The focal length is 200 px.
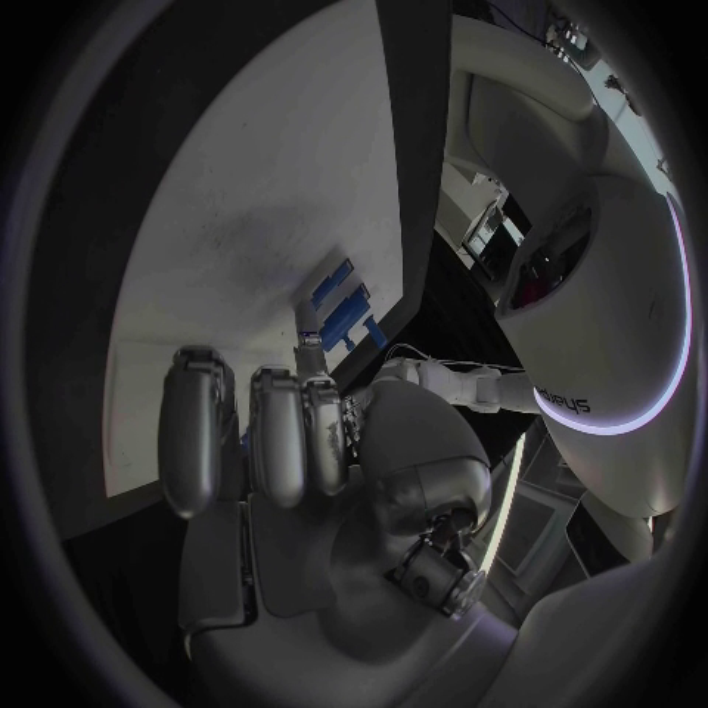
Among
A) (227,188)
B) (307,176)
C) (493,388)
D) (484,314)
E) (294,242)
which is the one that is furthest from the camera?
(484,314)

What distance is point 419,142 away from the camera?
0.377 ft

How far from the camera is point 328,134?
7.4 cm

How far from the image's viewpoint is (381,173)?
0.117 meters

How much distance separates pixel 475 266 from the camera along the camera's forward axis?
134.7 centimetres

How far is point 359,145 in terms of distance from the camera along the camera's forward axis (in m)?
0.089

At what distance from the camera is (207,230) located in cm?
6.8

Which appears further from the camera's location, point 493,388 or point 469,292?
point 469,292

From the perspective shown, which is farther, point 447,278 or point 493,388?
point 447,278

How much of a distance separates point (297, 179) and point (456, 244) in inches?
62.29

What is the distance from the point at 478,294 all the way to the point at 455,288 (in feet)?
0.606

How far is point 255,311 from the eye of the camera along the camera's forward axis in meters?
0.132

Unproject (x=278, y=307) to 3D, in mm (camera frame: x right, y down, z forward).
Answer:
(-55, -28, 147)

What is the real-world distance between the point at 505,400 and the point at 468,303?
101.4cm

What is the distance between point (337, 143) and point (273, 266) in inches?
2.69

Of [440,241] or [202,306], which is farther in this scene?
[440,241]

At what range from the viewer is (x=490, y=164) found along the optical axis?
0.217 m

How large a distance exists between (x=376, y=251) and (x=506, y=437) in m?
1.656

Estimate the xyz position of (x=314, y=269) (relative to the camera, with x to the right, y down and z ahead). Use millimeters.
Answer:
(-26, -51, 145)

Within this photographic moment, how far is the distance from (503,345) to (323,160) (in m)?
1.584

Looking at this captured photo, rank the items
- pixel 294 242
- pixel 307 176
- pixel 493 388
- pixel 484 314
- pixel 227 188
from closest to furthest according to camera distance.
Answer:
pixel 227 188
pixel 307 176
pixel 294 242
pixel 493 388
pixel 484 314

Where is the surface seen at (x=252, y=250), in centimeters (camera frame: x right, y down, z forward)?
(-5.2, -4.5, 9.5)

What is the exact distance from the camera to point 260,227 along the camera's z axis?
88 millimetres
